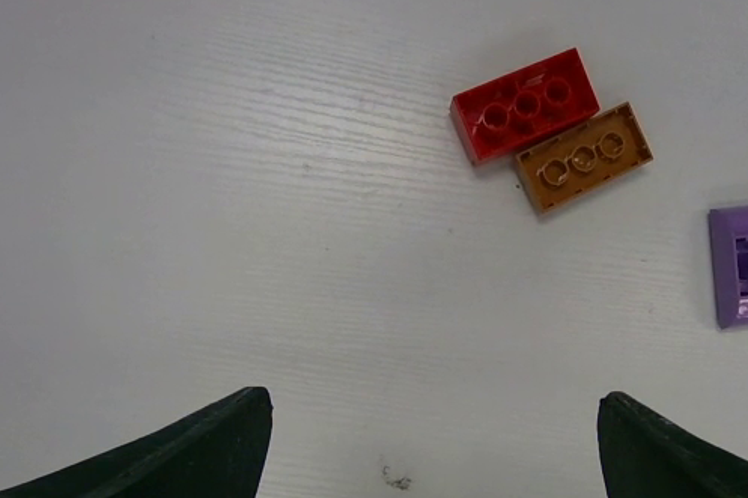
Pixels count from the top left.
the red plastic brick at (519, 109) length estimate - 7 centimetres
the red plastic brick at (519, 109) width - 3 centimetres
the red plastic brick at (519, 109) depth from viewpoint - 28 centimetres
